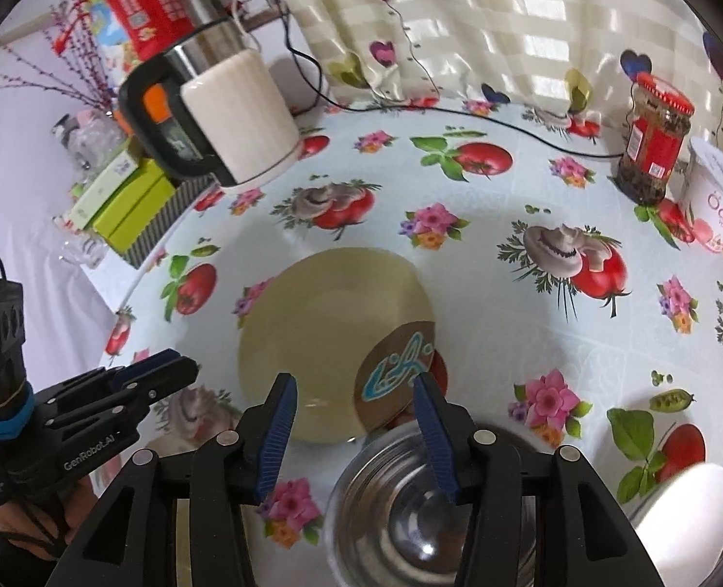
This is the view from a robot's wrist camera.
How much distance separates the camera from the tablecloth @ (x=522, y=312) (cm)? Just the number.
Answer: 19.0
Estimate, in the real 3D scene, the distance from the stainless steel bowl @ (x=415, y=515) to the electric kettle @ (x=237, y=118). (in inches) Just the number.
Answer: 16.4
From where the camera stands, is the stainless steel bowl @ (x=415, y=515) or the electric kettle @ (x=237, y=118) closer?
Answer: stainless steel bowl
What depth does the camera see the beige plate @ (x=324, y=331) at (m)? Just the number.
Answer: 0.221
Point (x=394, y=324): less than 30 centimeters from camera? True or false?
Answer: True.
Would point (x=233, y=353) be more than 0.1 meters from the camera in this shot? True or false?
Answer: True.
